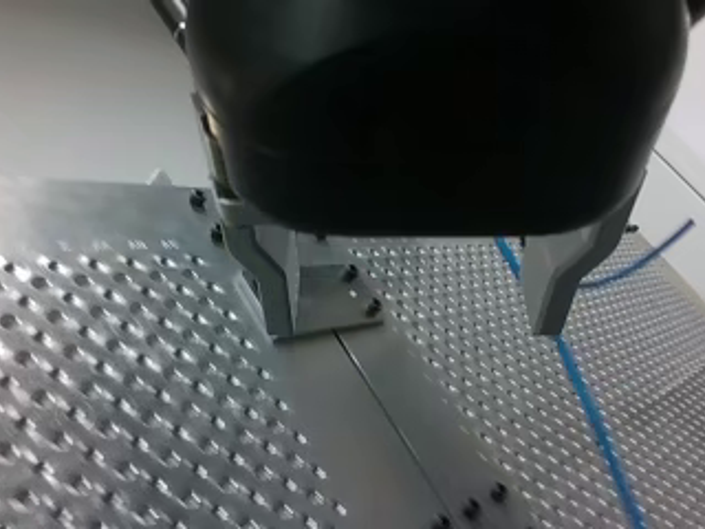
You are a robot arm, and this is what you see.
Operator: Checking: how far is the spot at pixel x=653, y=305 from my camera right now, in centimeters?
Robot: Looks like 79.0cm.
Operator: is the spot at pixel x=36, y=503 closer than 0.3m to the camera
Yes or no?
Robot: yes
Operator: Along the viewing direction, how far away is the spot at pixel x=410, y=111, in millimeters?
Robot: Roughly 76mm.
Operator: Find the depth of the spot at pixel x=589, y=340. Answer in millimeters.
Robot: I'd say 616mm.
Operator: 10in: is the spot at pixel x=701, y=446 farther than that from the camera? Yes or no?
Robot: yes
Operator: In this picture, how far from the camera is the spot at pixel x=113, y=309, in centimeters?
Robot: Approximately 32.3cm.
